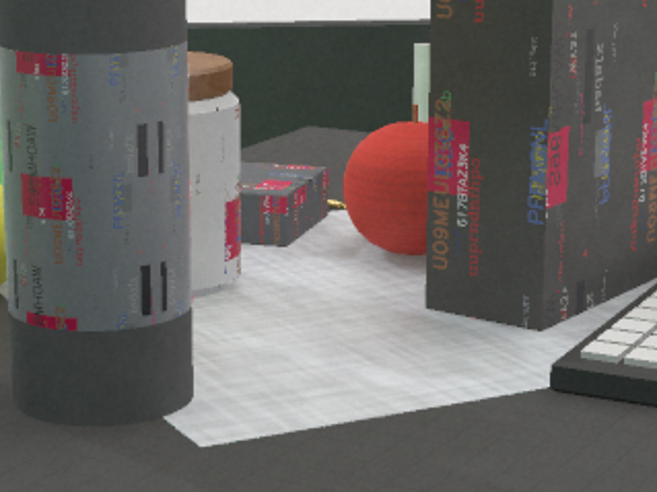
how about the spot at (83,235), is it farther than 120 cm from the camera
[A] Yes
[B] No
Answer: [B]
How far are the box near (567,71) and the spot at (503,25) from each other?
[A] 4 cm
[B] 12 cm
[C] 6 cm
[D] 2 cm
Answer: [A]
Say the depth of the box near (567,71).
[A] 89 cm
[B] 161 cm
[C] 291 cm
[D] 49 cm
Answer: [A]
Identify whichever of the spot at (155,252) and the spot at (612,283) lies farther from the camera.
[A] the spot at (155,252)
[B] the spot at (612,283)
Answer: [B]
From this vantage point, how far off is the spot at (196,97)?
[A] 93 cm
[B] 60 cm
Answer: [A]
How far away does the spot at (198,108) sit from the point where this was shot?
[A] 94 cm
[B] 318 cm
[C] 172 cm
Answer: [A]
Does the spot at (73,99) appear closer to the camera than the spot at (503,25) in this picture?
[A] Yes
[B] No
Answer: [A]
